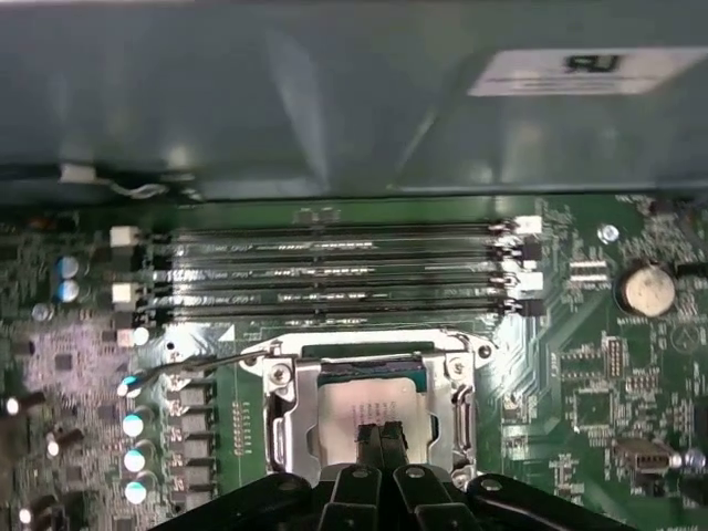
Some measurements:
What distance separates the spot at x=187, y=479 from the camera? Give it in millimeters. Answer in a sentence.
In camera coordinates, the spot at x=187, y=479 has a depth of 170 mm.
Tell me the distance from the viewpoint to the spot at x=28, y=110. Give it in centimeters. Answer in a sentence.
The estimated depth of the spot at x=28, y=110 from the camera is 9 cm.
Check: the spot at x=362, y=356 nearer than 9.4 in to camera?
Yep
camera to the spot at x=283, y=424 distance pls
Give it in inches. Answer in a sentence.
Along the camera's viewing axis, the spot at x=283, y=424 is 6 in out.
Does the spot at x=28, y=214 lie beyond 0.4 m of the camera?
Nope
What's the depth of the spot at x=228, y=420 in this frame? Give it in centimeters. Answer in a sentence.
The range from the camera to the spot at x=228, y=420 is 18 cm.
